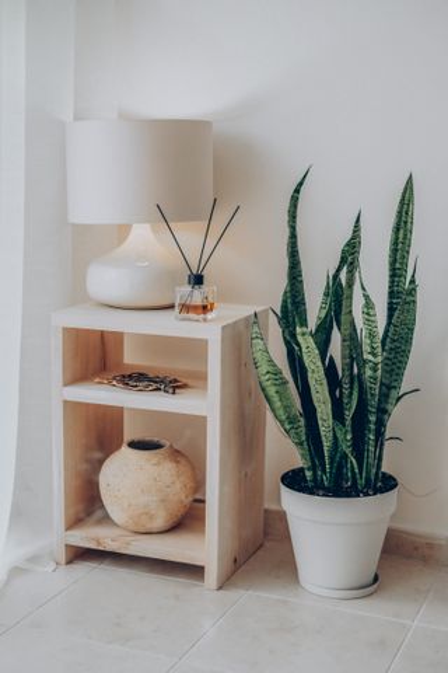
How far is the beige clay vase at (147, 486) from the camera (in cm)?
261.1
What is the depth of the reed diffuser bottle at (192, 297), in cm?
248.2
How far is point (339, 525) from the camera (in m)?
2.484
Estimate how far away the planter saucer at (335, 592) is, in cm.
250.8
